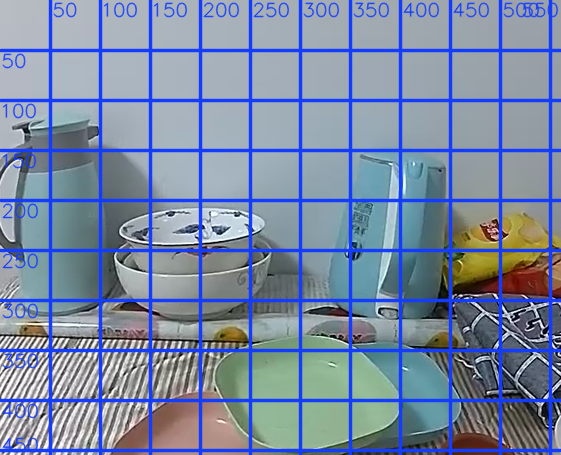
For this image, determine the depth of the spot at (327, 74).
669 mm

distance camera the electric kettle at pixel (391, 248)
561 mm

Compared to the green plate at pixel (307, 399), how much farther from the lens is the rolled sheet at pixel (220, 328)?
136 mm

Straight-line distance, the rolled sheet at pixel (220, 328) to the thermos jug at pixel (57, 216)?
247 mm

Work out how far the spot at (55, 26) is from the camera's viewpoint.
628 mm

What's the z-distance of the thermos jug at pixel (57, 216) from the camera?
574 mm

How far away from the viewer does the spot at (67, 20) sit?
627 mm

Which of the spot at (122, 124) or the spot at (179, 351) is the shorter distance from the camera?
The spot at (179, 351)

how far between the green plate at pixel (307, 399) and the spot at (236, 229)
313 mm

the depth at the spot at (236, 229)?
681 mm

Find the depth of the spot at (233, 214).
692 mm

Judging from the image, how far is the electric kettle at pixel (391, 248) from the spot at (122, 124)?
406 mm

